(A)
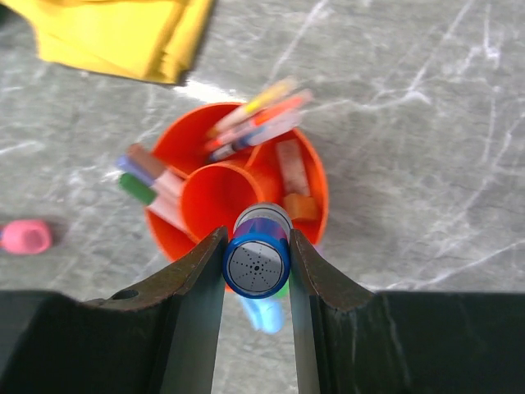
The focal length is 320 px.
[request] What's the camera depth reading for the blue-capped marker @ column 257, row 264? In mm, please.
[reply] 118 millimetres
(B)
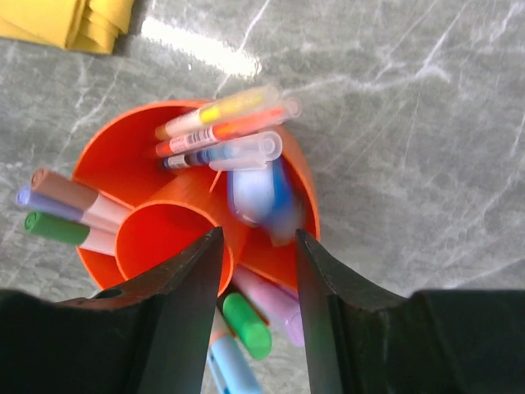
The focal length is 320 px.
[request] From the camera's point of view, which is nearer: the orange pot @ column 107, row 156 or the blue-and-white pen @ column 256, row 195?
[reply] the blue-and-white pen
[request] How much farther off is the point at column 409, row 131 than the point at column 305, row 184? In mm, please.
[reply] 79 millimetres
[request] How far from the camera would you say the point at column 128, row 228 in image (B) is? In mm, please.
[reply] 164 millimetres
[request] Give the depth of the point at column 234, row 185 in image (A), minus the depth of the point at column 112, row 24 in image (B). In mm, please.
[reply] 78 millimetres
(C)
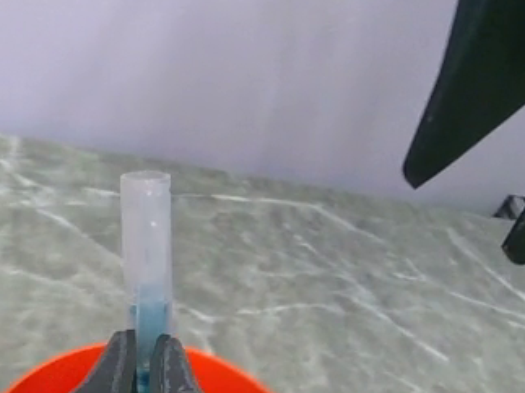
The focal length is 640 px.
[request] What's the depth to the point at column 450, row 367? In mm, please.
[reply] 473 millimetres
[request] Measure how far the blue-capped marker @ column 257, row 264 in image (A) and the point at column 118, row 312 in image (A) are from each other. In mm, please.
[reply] 78 millimetres
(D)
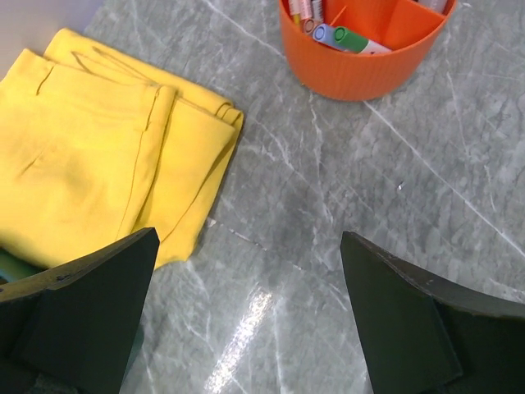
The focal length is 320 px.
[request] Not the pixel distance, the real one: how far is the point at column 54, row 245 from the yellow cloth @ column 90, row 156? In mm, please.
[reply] 100 millimetres
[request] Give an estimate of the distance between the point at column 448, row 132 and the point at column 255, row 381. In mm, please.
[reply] 316 millimetres
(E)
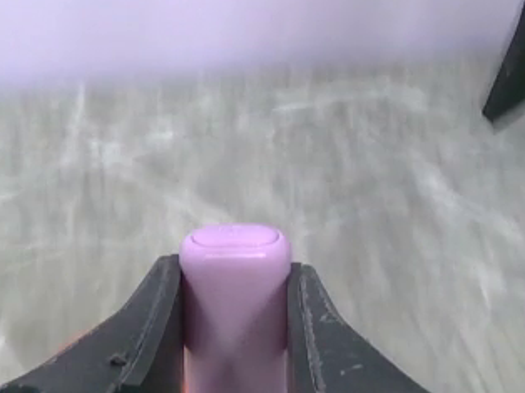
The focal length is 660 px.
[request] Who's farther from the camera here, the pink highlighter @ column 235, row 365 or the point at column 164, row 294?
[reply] the pink highlighter @ column 235, row 365
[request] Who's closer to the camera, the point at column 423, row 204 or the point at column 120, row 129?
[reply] the point at column 423, row 204
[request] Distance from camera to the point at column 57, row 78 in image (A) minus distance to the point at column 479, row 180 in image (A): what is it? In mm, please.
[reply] 90 millimetres
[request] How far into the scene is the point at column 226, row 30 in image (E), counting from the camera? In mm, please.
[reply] 586 millimetres
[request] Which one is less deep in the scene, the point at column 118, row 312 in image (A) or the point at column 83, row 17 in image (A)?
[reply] the point at column 118, row 312 in image (A)
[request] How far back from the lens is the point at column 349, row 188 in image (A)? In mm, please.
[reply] 321 millimetres
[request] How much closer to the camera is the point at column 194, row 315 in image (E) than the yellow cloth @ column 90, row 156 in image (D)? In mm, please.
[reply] 209 millimetres
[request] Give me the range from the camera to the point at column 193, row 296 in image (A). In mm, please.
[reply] 79 millimetres
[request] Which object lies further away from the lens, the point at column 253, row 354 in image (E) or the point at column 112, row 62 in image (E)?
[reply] the point at column 112, row 62 in image (E)
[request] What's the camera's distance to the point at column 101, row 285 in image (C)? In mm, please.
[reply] 433 millimetres
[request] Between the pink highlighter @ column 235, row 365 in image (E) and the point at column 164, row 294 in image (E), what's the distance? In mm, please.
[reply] 31 millimetres
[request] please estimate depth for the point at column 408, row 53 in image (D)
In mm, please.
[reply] 250 millimetres
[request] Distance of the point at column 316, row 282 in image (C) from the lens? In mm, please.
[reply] 503 millimetres
